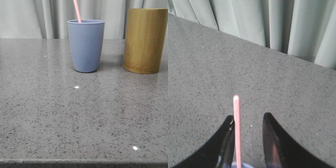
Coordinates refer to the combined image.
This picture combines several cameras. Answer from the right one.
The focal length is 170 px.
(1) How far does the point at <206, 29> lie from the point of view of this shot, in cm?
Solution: 64.1 cm
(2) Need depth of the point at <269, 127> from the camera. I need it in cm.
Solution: 9.4 cm
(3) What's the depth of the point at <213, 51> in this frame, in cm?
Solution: 56.0 cm
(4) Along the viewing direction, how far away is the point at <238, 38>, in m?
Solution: 0.595 m
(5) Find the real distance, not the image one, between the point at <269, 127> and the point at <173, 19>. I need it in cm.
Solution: 75.7 cm
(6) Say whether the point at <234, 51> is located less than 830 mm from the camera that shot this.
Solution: Yes
